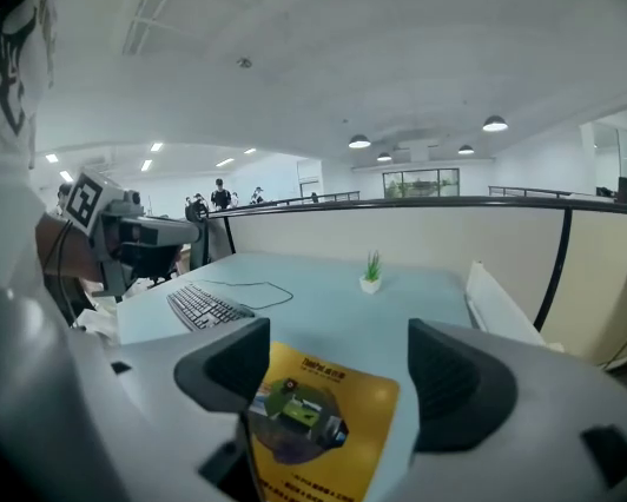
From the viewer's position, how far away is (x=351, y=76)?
2554 mm

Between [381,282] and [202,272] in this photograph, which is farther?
[202,272]

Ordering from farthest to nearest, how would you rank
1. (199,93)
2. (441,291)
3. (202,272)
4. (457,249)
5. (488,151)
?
(488,151), (199,93), (202,272), (457,249), (441,291)

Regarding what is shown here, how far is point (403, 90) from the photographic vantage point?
277.9 centimetres

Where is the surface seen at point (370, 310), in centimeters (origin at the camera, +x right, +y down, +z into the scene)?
(15.4, 16.7, 46.5)

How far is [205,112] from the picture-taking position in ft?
7.10

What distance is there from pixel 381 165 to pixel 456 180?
281.4 cm

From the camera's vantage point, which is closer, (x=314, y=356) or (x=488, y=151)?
(x=314, y=356)

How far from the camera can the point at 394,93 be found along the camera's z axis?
296.2 cm

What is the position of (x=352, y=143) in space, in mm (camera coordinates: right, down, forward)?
(879, -2521, 3615)

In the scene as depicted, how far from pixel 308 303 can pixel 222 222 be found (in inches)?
41.61

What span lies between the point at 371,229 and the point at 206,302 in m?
0.67

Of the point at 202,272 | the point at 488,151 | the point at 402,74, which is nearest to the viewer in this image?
the point at 202,272

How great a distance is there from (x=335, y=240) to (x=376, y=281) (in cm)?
33.9

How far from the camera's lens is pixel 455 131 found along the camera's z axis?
3.97m

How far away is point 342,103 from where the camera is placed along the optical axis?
347.5 cm

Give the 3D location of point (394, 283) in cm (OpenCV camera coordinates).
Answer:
(27.4, 11.6, 56.9)

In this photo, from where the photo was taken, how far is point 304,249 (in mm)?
929

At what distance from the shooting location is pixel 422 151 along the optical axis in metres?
4.78

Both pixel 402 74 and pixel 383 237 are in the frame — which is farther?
pixel 402 74

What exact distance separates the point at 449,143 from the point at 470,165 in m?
1.07

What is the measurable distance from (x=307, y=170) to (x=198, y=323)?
5788 mm

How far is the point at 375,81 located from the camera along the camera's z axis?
2.66 metres
